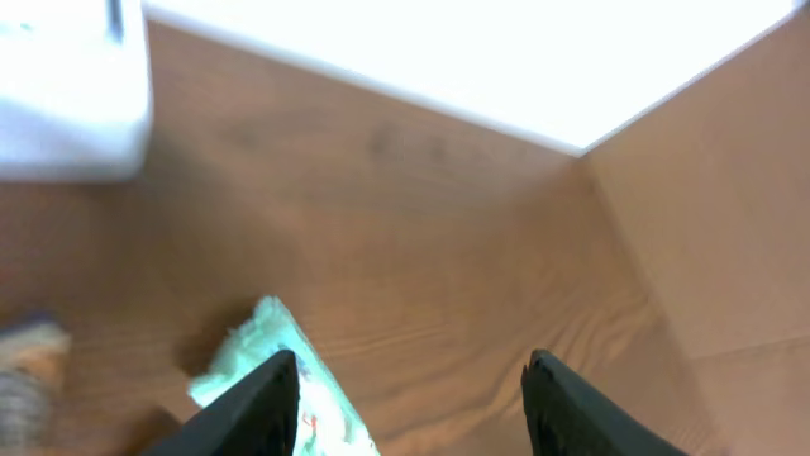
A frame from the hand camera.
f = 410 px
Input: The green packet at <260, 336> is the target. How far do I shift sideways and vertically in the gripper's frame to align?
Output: 75 millimeters left, then 71 millimeters down.
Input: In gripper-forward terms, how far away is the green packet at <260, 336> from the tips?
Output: Around 95 millimeters.
